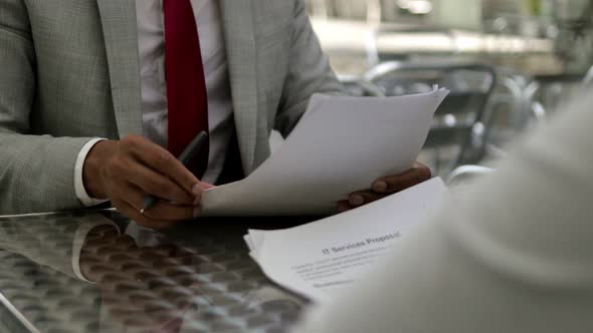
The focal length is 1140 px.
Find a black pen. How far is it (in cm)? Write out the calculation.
Pixel: (184, 160)
Opposite edges: (141, 213), (206, 132)
Span in pixels = sqrt((206 - 141)^2 + (213 - 132)^2) = 104 px
Real span ≈ 12.1 cm
Depth = focal length * real span / span in pixels = 1140 * 12.1 / 104 = 132.6 cm
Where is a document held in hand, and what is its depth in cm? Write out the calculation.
Pixel: (333, 155)
Opposite edges: (204, 214), (447, 93)
Span in pixels = sqrt((447 - 204)^2 + (214 - 93)^2) = 271 px
Real span ≈ 29.9 cm
Depth = focal length * real span / span in pixels = 1140 * 29.9 / 271 = 125.8 cm
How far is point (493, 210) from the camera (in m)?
0.708
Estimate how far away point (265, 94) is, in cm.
175.3
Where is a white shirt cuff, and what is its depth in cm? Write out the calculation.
Pixel: (79, 176)
Opposite edges: (84, 206), (86, 142)
Span in pixels = sqrt((86 - 84)^2 + (206 - 142)^2) = 64 px
Real span ≈ 7.7 cm
Depth = focal length * real span / span in pixels = 1140 * 7.7 / 64 = 137.2 cm
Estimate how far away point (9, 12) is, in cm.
157.2
